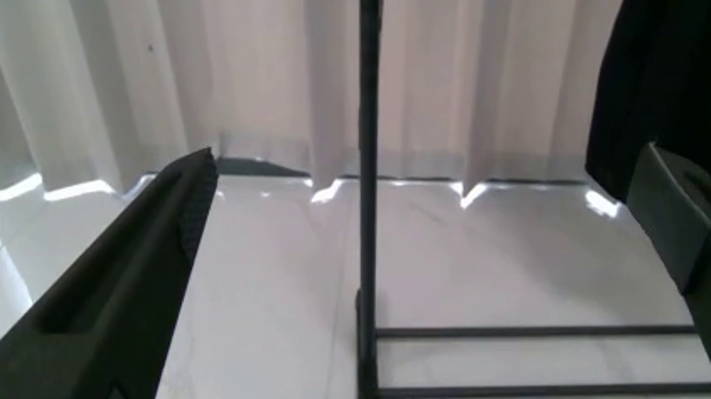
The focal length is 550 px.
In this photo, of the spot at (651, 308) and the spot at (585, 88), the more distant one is the spot at (585, 88).
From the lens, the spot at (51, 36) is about 1.4 m away.
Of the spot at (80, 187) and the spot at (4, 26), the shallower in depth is the spot at (4, 26).
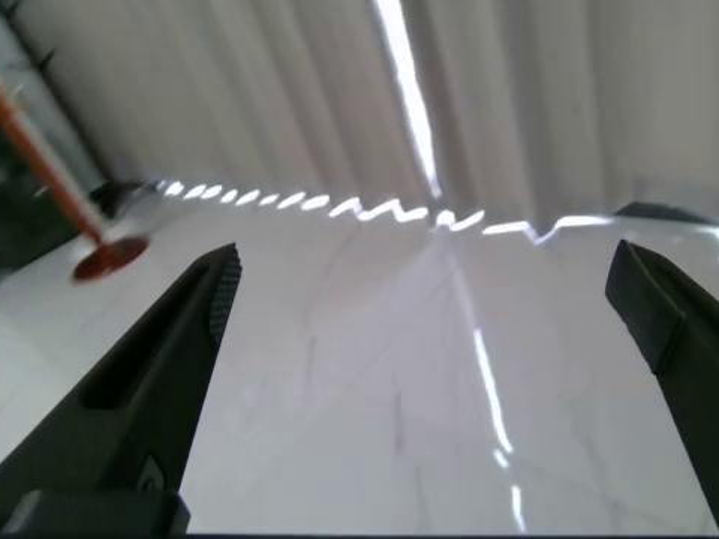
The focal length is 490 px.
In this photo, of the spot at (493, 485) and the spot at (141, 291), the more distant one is the spot at (141, 291).
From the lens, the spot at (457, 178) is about 1.7 m away.
